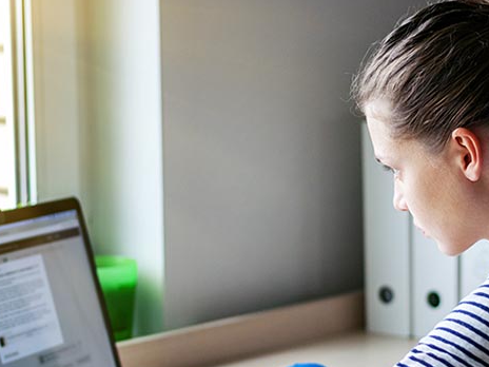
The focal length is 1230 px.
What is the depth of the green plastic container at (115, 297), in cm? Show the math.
Opposite edges: (113, 255), (130, 338)
Actual size ≈ 13.8 cm
Size in pixels = √((130 - 113)² + (338 - 255)²) = 85 px
Distance = focal length × actual size / size in pixels = 1230 × 13.8 / 85 = 199.7 cm
